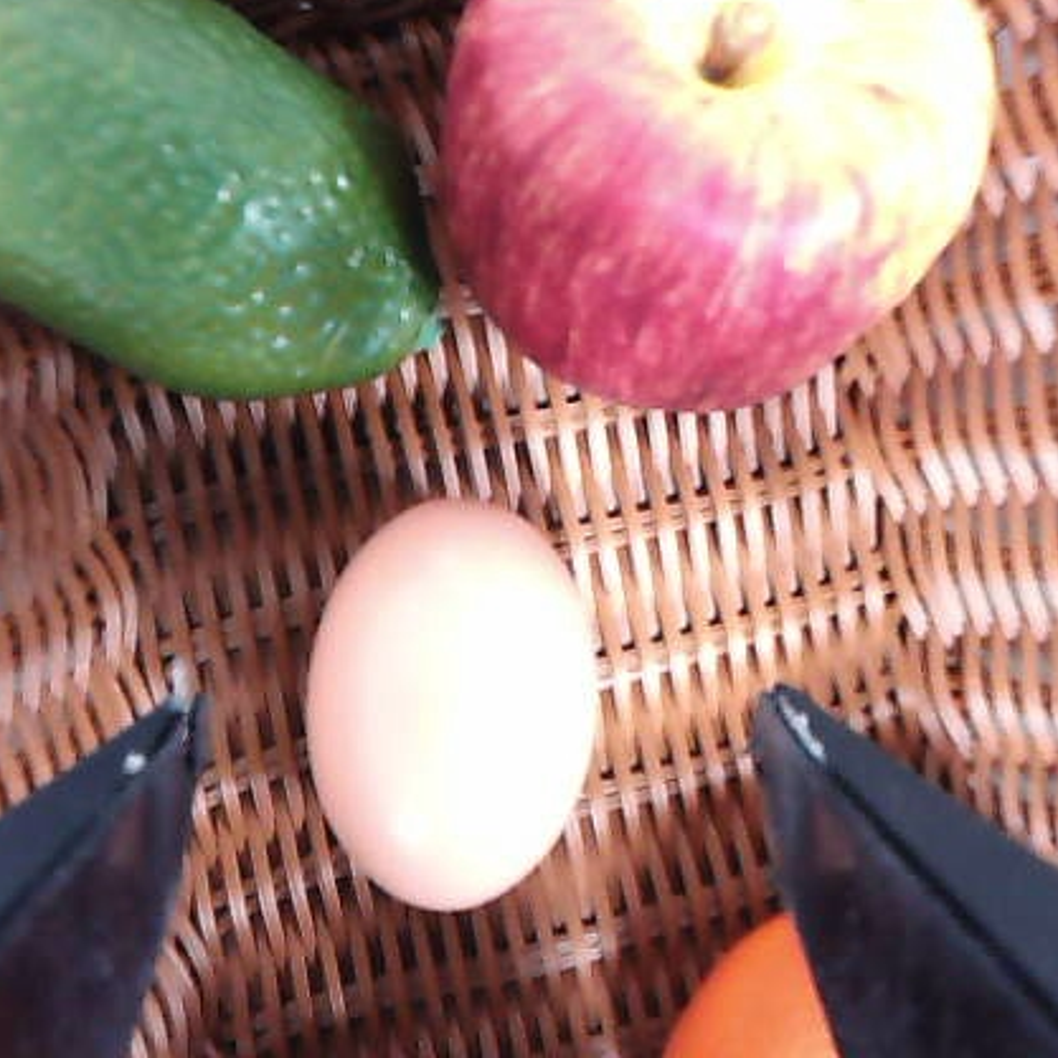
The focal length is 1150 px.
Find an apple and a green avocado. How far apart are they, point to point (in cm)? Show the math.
Apple: at (716, 133), depth ≈ 12.8 cm
Green avocado: at (79, 130), depth ≈ 13.9 cm
Offset across the image ≈ 7.4 cm
Depth offset = 13.9 - 12.8 = 1.1 cm
Straight-line distance = √(offset across the image² + depth offset²) = √(7.4² + 1.1²) = 7.5 cm
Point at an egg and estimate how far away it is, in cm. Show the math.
Position in the image: (450, 676)
Edge pixels: (431, 906), (471, 502)
Apparent size = √((471 - 431)² + (906 - 502)²) = 406 px
Actual size ≈ 5.8 cm
Depth = focal length × actual size / apparent size = 1150 × 5.8 / 406 = 16.4 cm
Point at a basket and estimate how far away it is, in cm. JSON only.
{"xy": [993, 536], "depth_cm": 18.3}
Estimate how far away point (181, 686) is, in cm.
19.4
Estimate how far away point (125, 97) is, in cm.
13.9
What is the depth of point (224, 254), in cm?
14.6
